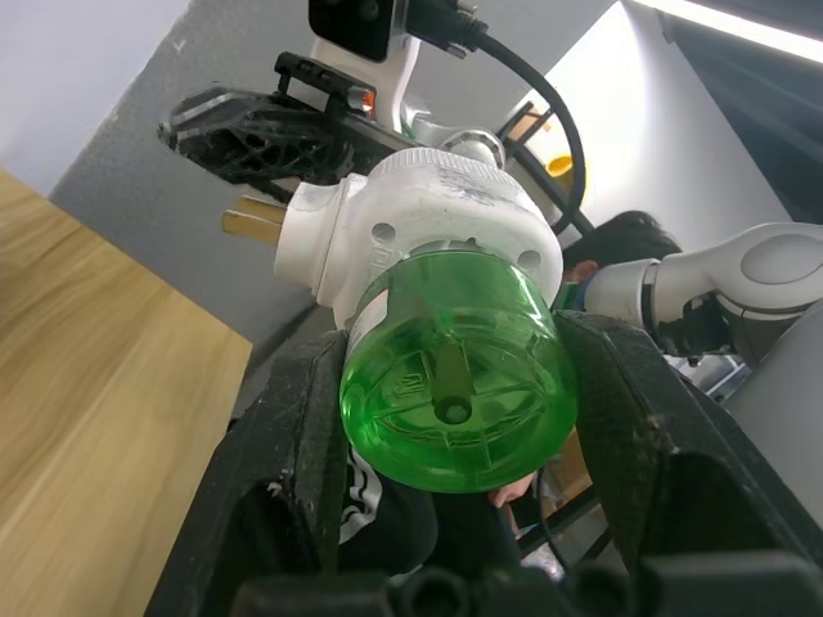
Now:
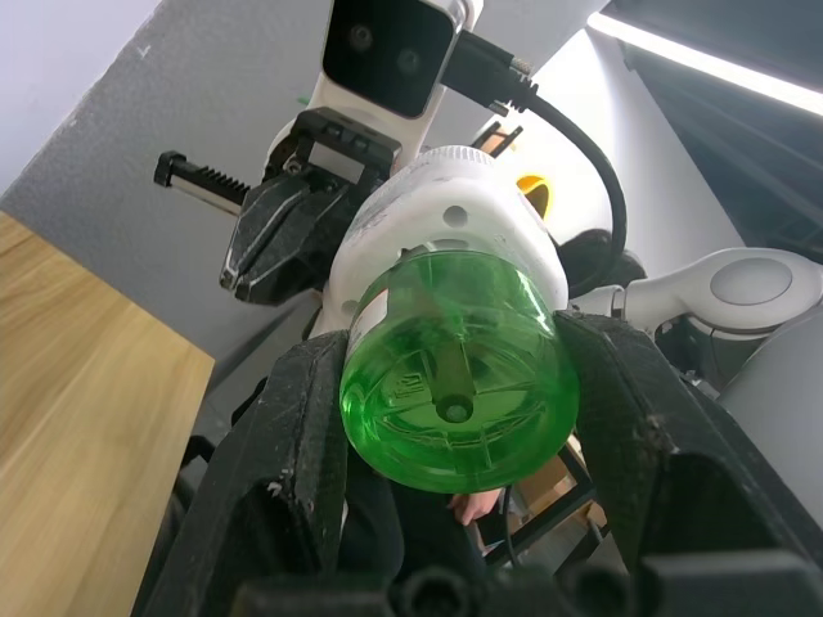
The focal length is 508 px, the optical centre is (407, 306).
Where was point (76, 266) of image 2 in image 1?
[122, 255]
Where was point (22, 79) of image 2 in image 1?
[69, 78]
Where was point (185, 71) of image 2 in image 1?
[219, 63]
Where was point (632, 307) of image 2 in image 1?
[662, 283]
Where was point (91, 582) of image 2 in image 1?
[146, 547]
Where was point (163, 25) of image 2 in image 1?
[197, 18]
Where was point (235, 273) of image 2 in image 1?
moved
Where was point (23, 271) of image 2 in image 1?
[75, 261]
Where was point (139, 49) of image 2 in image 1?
[175, 44]
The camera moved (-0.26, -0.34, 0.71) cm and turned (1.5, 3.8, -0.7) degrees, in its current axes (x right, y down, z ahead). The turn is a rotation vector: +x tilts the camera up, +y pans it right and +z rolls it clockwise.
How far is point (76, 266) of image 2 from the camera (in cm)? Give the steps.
In image 1: (122, 255)
Lens distortion: small
With the camera's turn undone = (122, 255) rotated by (-1.5, -3.8, 0.7) degrees = (77, 263)
Disparity in y = 263 - 266 = -3 px, too small to triangulate
Depth by eye ≈ 47.3 cm
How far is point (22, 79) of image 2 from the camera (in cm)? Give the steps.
In image 1: (69, 78)
Lens distortion: small
With the camera's turn undone = (69, 78) rotated by (-1.5, -3.8, 0.7) degrees = (25, 79)
Disparity in x = 25 - 22 = 3 px, too small to triangulate
Depth by eye ≈ 43.9 cm
